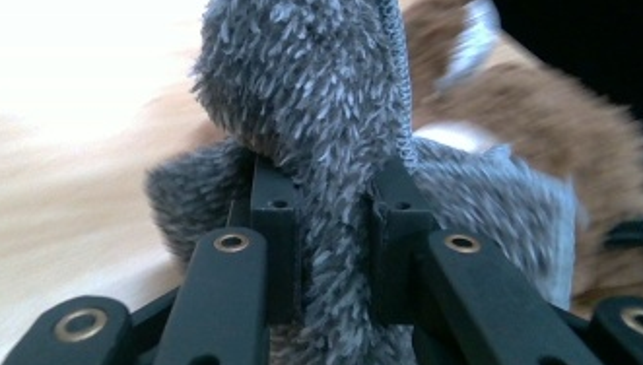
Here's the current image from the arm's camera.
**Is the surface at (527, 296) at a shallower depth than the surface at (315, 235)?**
yes

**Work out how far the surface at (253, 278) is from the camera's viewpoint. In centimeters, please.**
approximately 6.7 cm

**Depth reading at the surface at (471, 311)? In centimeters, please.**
approximately 6.2 cm

